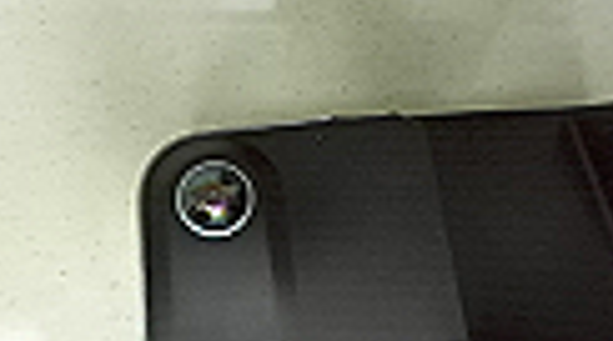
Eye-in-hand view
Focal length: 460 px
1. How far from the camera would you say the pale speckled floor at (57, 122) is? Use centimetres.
61.1 centimetres
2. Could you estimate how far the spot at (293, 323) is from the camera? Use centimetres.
32.3 centimetres
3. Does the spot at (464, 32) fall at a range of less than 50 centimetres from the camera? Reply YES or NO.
NO
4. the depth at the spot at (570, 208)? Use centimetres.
40.2 centimetres
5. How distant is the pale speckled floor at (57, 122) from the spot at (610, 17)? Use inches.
34.8 inches
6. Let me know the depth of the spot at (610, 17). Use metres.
0.753 metres
